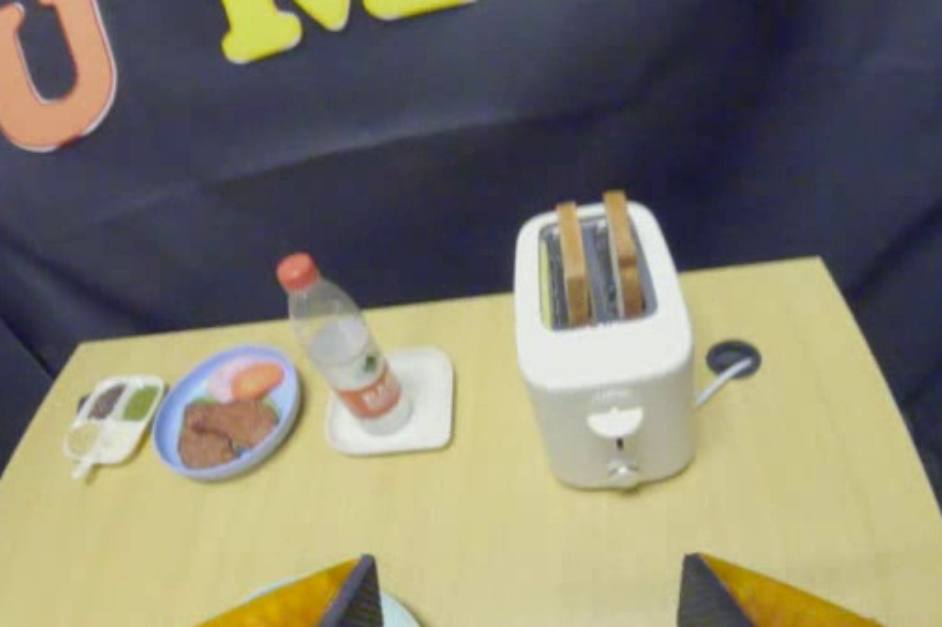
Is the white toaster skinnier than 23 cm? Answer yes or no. Yes
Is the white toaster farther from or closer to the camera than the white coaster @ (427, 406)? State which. Closer
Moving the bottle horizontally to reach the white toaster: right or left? Right
